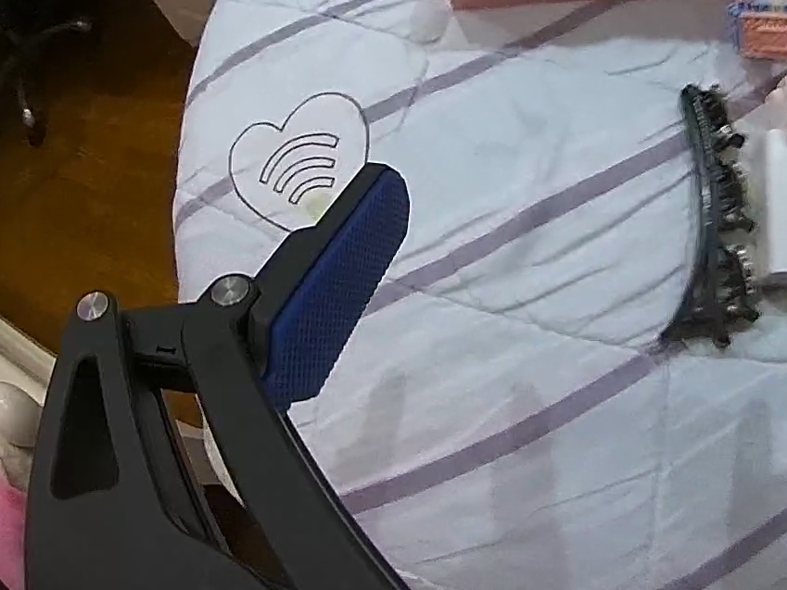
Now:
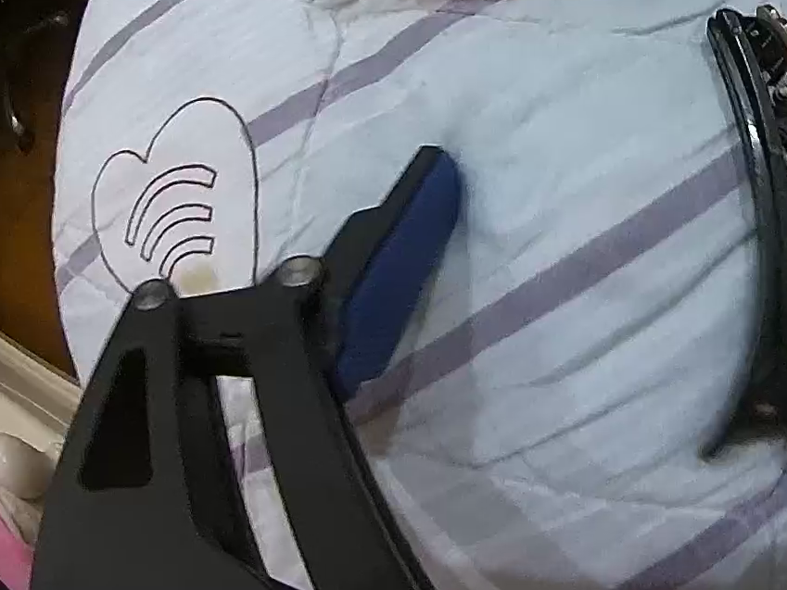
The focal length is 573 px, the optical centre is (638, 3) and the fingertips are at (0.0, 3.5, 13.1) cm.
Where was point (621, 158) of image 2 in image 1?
[599, 139]
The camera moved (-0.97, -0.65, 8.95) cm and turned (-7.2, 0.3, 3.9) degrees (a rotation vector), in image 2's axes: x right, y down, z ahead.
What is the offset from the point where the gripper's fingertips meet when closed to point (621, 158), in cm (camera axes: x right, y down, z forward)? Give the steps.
In image 1: (599, 139)
Lens distortion: small
Without the rotation = (599, 139) rotated by (7.2, -0.3, -3.9) degrees = (604, 67)
Disparity in y = 67 − 158 = -91 px
Pixels from centre = 67 − 3 = 64 px
Depth = (focal length × move down − pixels from centre × move ahead) / disparity = (573 × (-0.65) − 64 × 8.95) / (-91) = (-372.45 − 572.8) / (-91) = -945.25 / (-91) = 10.4 cm
Right of the camera = (x − centre x) × depth / focal length = (621 − 638) × 10.4 / 573 = -0.3 cm
Down from the camera = (y − centre y) × depth / focal length = (158 − 3) × 10.4 / 573 = 2.8 cm
From the fingertips = (right, down, depth) − fingertips = (-0.3, 2.8, 10.4) − (0.0, 3.5, 13.1) = (-0.3, -0.7, -2.7) cm
Would closing now pinch that exact spot? maybe
